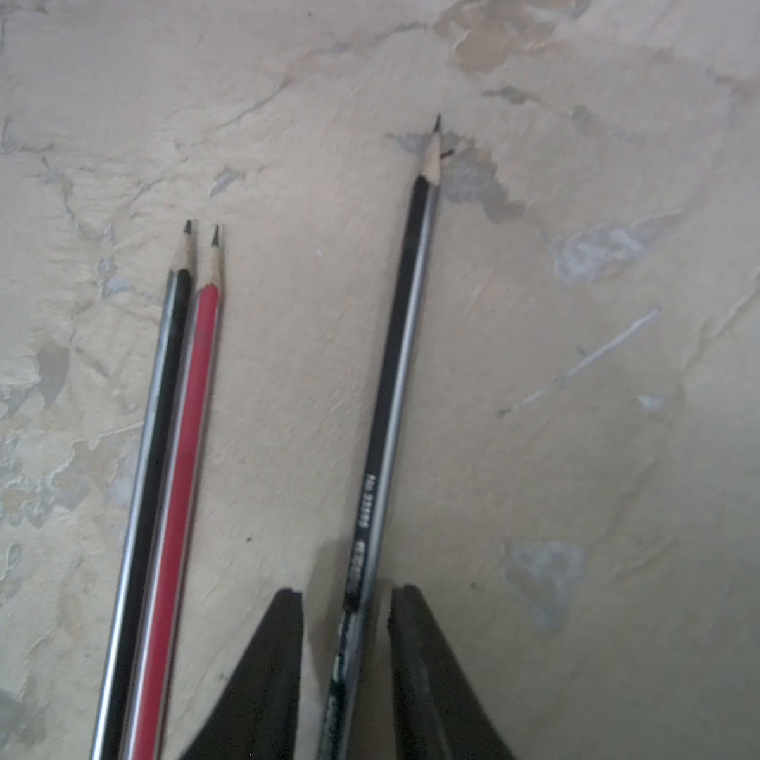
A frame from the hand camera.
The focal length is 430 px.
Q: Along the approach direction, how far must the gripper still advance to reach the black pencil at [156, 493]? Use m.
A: 0.030 m
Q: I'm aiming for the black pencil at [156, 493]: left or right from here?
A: Left
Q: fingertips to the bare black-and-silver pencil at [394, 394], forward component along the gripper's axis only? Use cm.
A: 3.1 cm
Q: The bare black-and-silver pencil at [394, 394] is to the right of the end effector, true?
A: Yes
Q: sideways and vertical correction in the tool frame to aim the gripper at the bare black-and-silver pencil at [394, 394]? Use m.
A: Right: 0.011 m / up: 0.036 m
